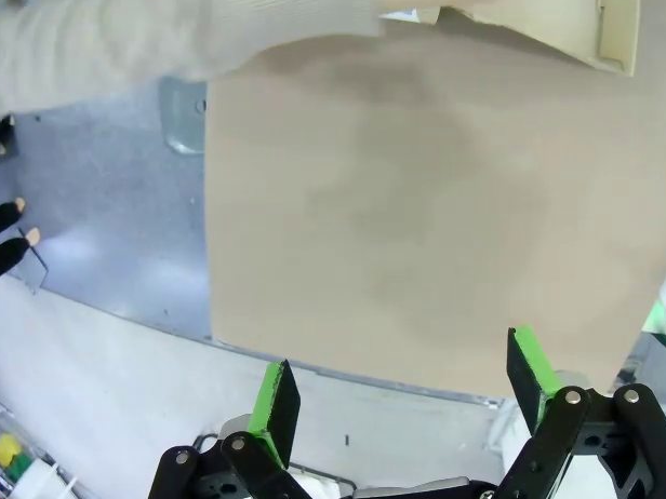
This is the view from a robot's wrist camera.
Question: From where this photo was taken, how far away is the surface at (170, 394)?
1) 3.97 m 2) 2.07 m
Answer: 2)

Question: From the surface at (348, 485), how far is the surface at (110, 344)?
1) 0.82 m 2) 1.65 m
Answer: 2)

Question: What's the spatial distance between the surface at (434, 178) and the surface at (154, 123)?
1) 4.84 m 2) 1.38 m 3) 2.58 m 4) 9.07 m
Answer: 2)

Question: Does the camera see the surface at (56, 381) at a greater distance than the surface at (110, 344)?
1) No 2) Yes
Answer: 2)

